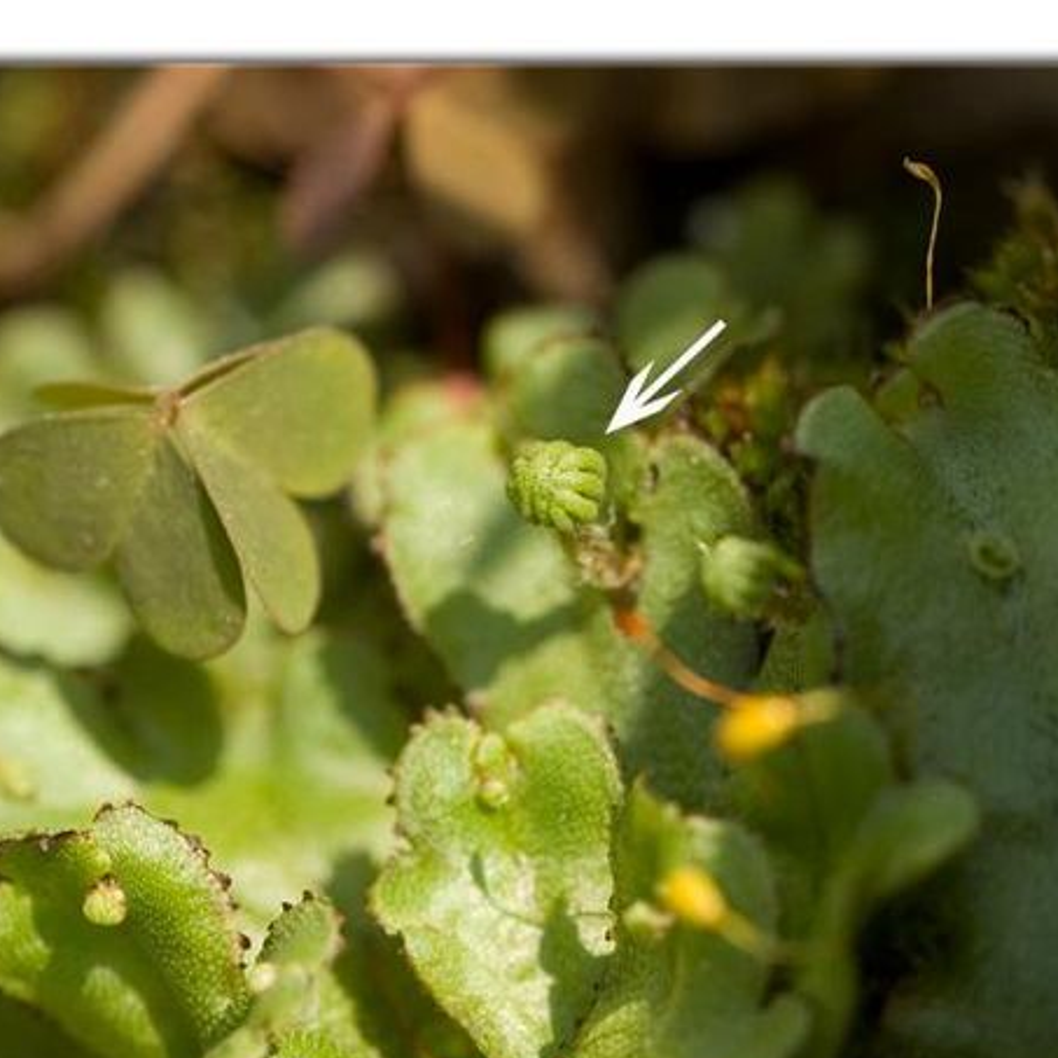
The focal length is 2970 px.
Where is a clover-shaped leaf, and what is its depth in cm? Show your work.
Location: (192, 484)
Edges: (10, 536), (370, 428)
Apparent span = √((370 - 10)² + (536 - 428)²) = 376 px
Real span ≈ 1.4 cm
Distance = focal length · real span / apparent span = 2970 · 1.4 / 376 = 11.1 cm
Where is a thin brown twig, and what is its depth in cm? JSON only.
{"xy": [96, 181], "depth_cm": 14.7}
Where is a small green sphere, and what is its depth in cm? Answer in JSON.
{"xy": [557, 484], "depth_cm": 10.0}
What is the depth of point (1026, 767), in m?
0.094
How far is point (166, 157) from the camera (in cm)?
14.8
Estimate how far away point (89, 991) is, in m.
0.103
